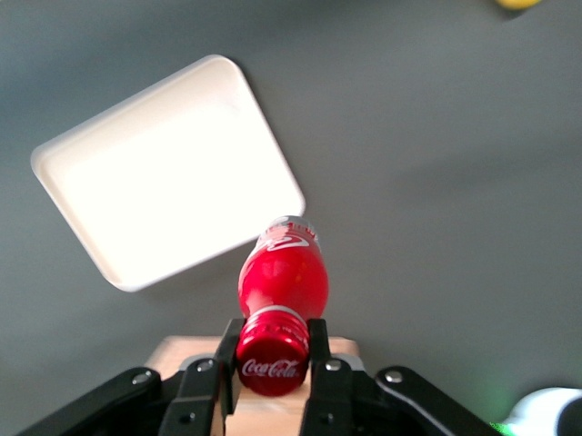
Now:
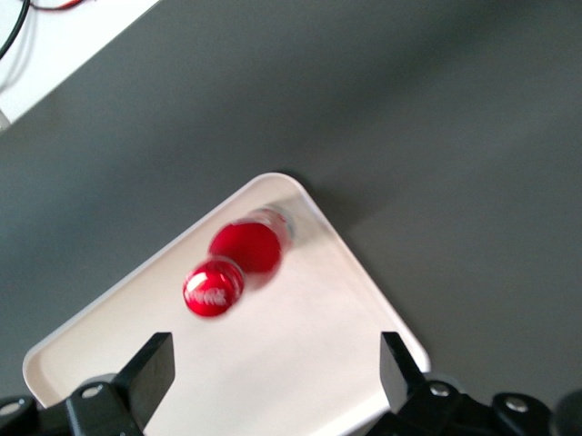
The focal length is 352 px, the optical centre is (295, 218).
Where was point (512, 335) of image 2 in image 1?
[366, 202]
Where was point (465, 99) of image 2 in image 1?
[363, 33]
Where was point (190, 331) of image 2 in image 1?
[157, 165]
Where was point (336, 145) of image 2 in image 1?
[272, 50]
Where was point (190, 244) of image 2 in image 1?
[163, 104]
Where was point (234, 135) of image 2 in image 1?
[202, 29]
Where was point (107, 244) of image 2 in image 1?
[105, 94]
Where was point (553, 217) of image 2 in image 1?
[406, 128]
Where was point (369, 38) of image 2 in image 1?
out of view
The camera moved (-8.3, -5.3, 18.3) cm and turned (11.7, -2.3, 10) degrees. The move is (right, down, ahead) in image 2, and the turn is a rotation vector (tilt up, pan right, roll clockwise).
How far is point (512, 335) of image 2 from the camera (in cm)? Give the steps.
Match in image 1: (366, 202)
Lens distortion: small
Corrected for the turn = (366, 202) rotated by (-11.7, 2.3, -10) degrees = (384, 261)
Disparity in x = 384 - 512 = -128 px
Pixels from centre = 384 - 295 = 89 px
Depth = (focal length * move right - pixels from centre * move ahead) / disparity = (352 * (-8.3) - 89 * 18.3) / (-128) = (-2921.6 - 1628.7) / (-128) = -4550.3 / (-128) = 35.5 cm
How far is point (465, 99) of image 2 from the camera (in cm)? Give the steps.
Match in image 1: (363, 33)
Lens distortion: small
Corrected for the turn = (363, 33) rotated by (-11.7, 2.3, -10) degrees = (347, 107)
Disparity in x = 347 - 465 = -118 px
Pixels from centre = 347 - 295 = 52 px
Depth = (focal length * move right - pixels from centre * move ahead) / disparity = (352 * (-8.3) - 52 * 18.3) / (-118) = (-2921.6 - 951.6) / (-118) = -3873.2 / (-118) = 32.8 cm
